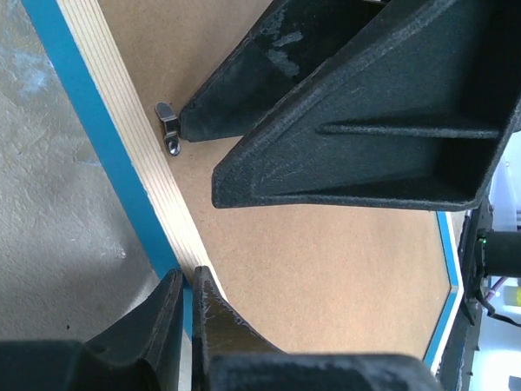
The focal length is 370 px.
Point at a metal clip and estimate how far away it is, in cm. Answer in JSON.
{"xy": [169, 119], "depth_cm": 15.4}
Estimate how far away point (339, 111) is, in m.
0.101
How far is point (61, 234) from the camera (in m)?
0.132
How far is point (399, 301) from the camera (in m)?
0.329
